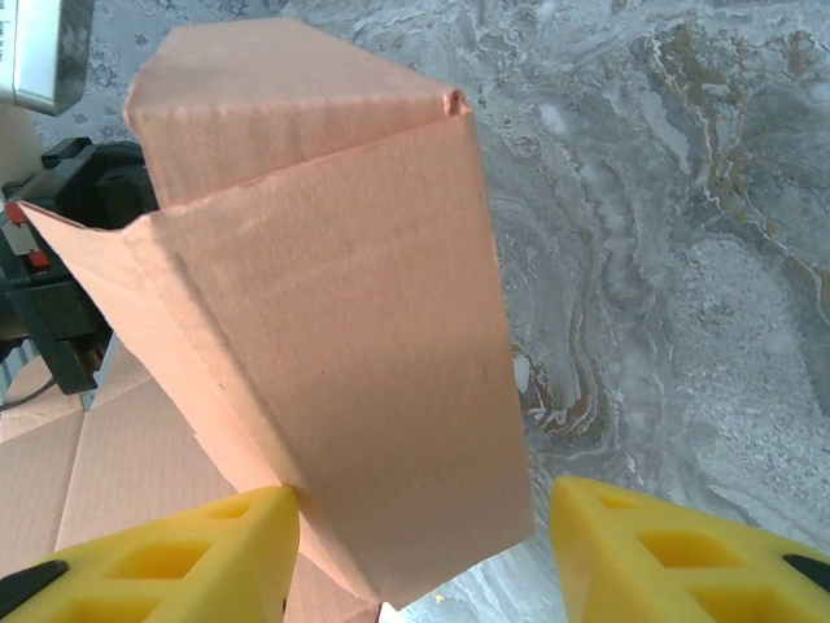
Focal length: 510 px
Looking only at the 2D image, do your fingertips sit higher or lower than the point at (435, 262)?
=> The fingertips are lower in the 2D image.
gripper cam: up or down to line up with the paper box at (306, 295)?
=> The answer is up.
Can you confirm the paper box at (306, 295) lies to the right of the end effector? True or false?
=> False
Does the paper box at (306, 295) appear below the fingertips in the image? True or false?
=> False.
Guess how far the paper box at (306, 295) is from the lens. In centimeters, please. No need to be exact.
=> I'd estimate 7 centimetres.
